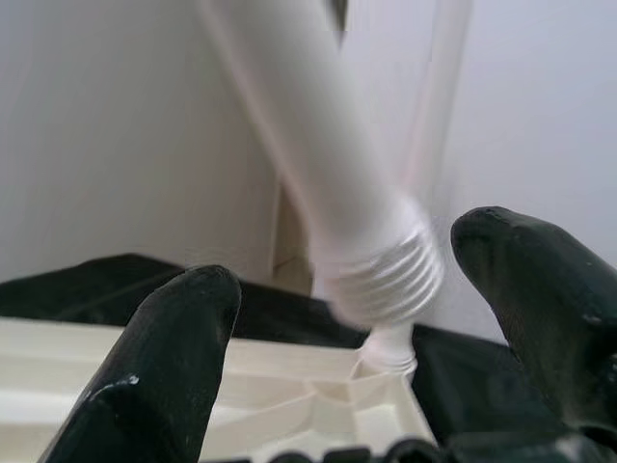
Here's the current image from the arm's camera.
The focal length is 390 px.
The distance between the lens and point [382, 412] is 31.8 centimeters.
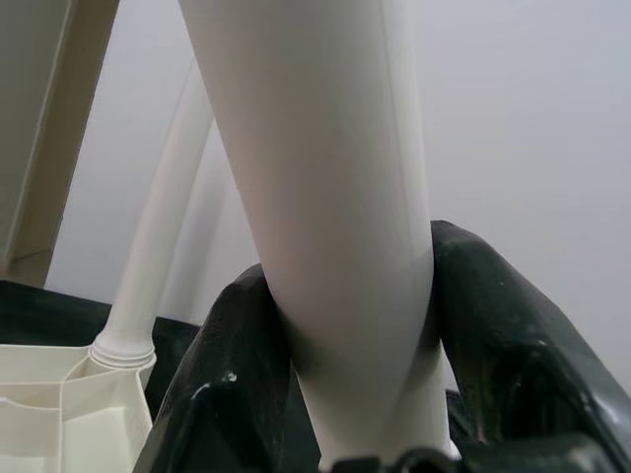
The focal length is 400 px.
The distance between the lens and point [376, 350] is 7.4 centimeters.
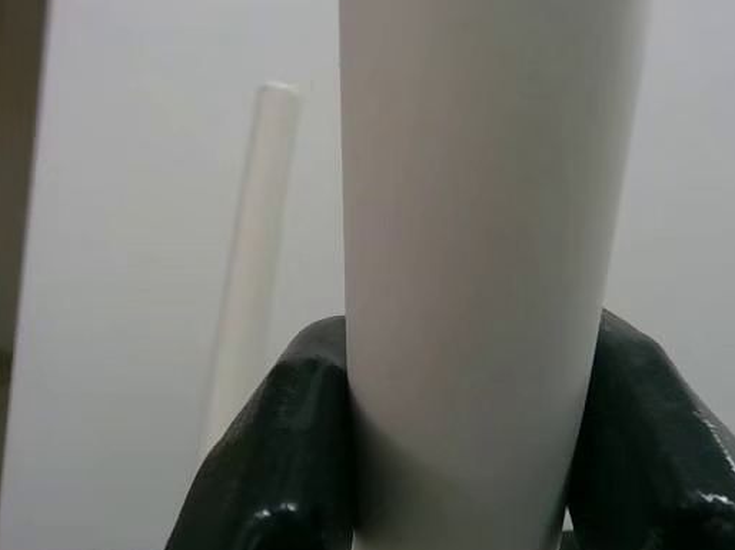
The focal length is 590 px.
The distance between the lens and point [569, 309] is 6.2 centimeters.
